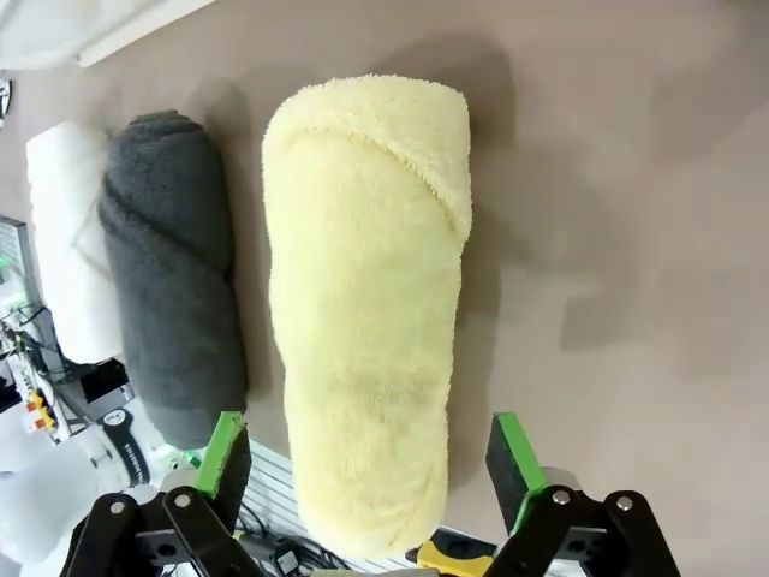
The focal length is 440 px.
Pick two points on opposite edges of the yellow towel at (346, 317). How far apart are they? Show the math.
Physical size ~ 6.9 cm
Opposite edges: (272, 319), (456, 316)
Size in pixels = sqrt((456 - 272)**2 + (319 - 316)**2) = 184 px
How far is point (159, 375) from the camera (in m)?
0.237
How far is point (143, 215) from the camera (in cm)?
20.1
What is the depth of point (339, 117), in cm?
12.0
